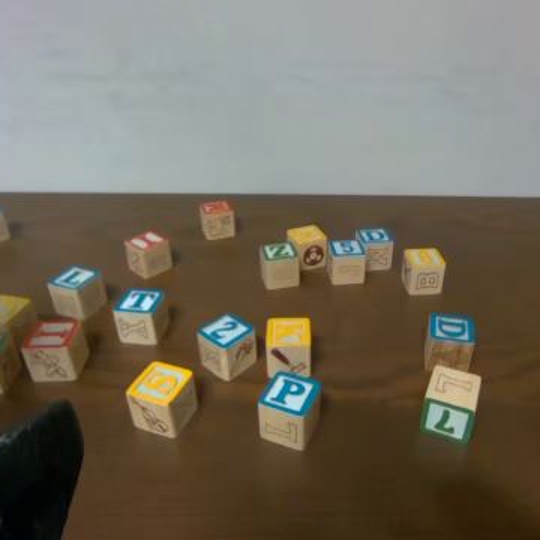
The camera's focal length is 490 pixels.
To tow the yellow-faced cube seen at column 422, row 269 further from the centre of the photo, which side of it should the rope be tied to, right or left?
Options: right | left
right
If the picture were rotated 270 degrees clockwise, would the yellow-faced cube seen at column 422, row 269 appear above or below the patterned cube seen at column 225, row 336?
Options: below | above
above
